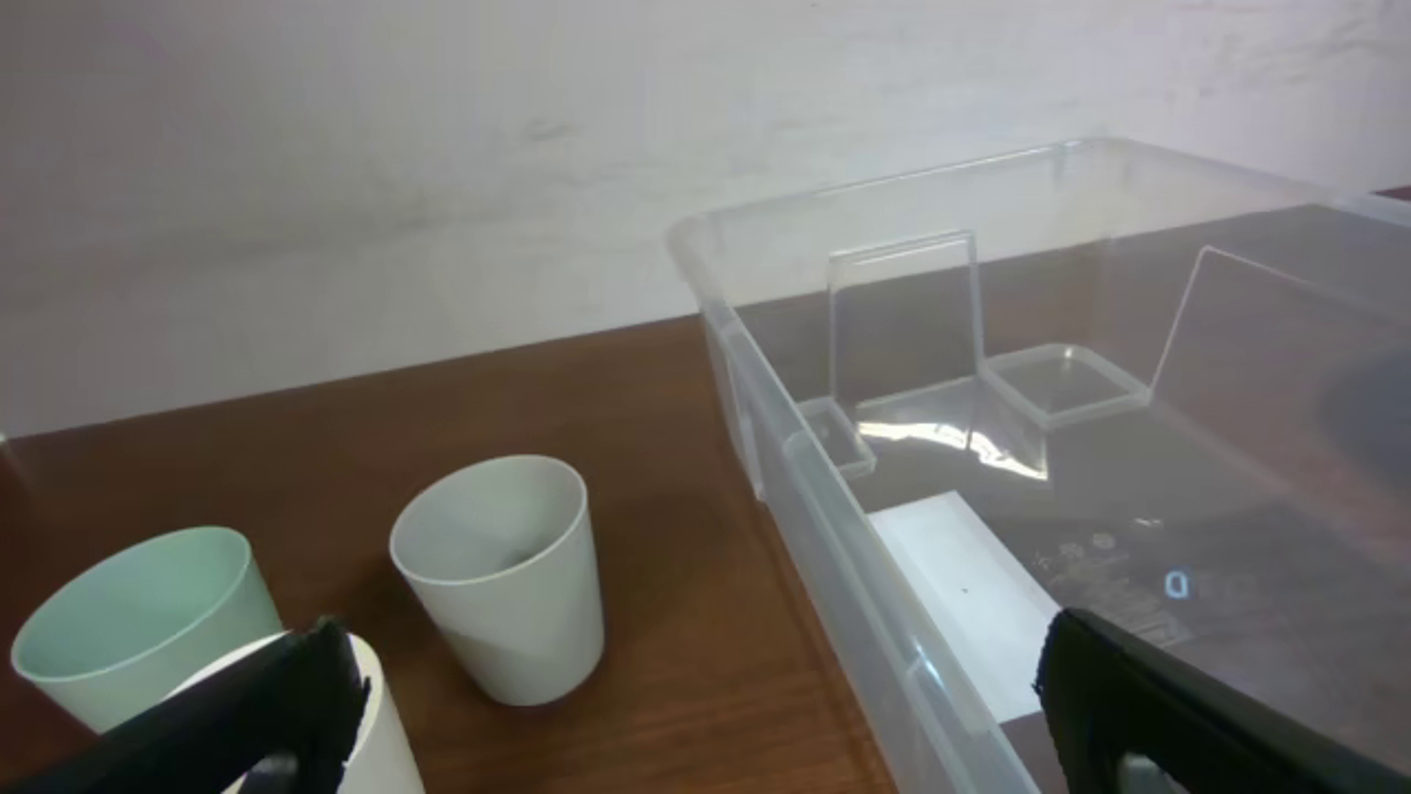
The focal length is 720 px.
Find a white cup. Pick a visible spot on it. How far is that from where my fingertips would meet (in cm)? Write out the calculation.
Where the fingertips would meet: at (699, 652), depth ~ 9.5 cm
White cup: at (492, 532), depth ~ 32.1 cm
Forward = object depth - fingertip depth = 32.1 - 9.5 = 22.6 cm
Right of the fingertips ~ -9.5 cm
Down from the fingertips ~ 2.6 cm
Total distance = sqrt(forward**2 + right**2 + down**2) = sqrt(22.6**2 + (-9.5)**2 + 2.6**2) = 24.7 cm
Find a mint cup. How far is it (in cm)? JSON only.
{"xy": [168, 605], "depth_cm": 30.3}
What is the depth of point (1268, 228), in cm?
33.0
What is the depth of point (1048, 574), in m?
0.317
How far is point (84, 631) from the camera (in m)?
0.277
